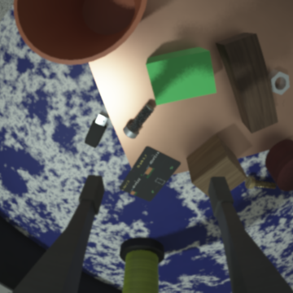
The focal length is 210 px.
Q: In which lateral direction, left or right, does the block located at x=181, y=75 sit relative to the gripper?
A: right
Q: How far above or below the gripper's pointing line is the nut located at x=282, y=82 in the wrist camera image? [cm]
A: up: 4.0 cm
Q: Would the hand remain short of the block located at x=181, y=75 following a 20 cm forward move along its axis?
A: no
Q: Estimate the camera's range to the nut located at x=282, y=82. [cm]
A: approximately 21.8 cm
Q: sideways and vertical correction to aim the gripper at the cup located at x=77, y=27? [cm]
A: left: 7.6 cm, up: 9.5 cm
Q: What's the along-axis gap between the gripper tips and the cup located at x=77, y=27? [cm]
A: approximately 10.5 cm
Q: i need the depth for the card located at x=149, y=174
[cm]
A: approximately 29.3 cm
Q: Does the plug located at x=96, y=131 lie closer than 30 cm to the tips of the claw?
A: yes
